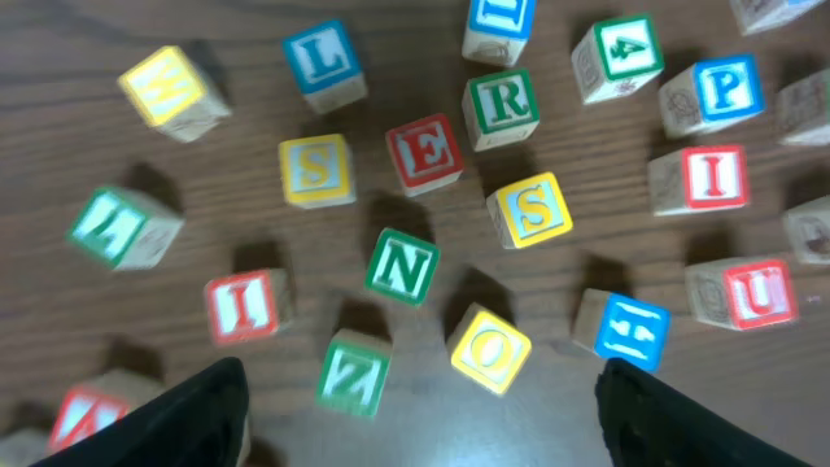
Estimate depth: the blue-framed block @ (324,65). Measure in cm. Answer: 20.3
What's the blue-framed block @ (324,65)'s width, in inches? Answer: 1.2
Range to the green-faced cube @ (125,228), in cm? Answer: 19.7
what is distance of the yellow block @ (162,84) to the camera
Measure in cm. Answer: 20.1
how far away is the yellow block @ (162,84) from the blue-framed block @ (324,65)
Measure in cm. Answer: 7.8
